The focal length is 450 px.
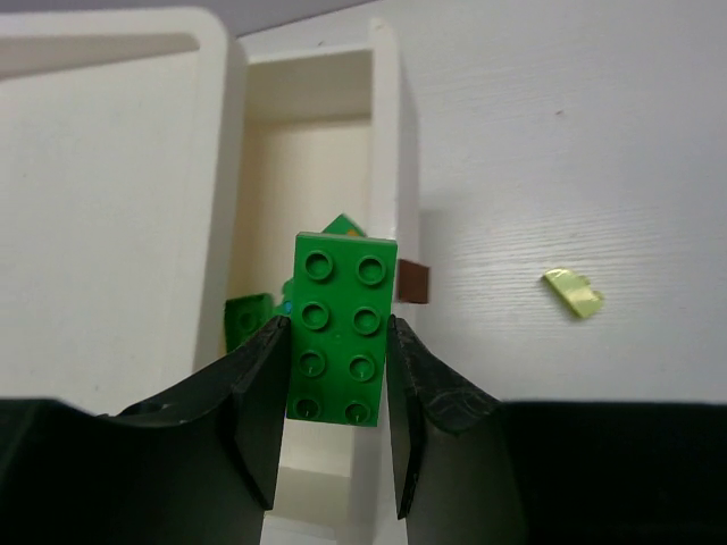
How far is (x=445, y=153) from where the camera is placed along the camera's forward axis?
0.440 m

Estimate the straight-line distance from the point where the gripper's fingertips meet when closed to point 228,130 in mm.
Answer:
132

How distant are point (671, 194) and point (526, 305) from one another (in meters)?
0.153

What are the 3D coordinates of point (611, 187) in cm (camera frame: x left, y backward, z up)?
(-22.7, -39.1, 7.9)

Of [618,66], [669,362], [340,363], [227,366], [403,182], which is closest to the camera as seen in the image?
[227,366]

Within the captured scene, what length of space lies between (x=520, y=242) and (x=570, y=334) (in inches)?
3.61

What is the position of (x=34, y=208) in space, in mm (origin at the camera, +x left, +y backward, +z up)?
(189, -261, 41)

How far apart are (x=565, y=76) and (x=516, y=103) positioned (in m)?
0.050

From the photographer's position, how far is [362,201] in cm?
28.3

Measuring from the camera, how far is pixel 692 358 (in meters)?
0.356

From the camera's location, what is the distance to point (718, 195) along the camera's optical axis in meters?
0.366

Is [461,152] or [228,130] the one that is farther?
[461,152]

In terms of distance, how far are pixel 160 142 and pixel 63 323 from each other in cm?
11.2

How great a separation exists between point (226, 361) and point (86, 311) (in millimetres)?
177

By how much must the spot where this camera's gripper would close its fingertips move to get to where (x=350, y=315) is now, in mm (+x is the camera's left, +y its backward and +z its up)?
(-4, 10, 5)

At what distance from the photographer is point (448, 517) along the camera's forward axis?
0.062 meters

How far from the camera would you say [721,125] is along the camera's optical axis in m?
0.373

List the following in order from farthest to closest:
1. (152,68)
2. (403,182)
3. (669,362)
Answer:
(669,362)
(152,68)
(403,182)

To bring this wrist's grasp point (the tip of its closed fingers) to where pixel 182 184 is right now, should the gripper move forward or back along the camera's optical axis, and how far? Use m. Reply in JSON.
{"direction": "forward", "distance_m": 0.082}

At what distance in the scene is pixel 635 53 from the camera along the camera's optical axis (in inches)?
15.81

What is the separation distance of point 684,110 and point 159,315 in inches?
17.61

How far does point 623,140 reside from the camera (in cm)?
39.4

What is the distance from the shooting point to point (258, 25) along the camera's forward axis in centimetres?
52.5

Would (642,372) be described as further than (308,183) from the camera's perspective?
Yes

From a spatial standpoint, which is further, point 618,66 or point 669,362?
point 618,66

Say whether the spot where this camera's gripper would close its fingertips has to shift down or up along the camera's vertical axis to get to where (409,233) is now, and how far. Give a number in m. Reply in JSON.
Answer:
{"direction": "up", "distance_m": 0.040}

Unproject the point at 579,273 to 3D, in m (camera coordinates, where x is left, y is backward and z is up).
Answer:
(-0.198, -0.389, 0.003)
